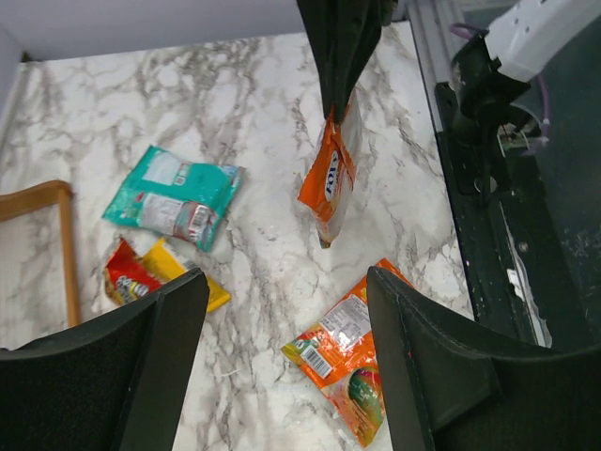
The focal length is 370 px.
Question: Lateral offset, tool tip to the orange packet seen at (334, 351) (inches)?
Answer: 1.6 in right

Question: Looking down the gripper's axis, how far ahead of the tips is the teal packet seen at (172, 196) (inches)?
Answer: Approx. 11.1 in

Question: Tool tip moves 7 in along its heading. Still short of the orange packet seen at (334, 351) afterwards?
Answer: No

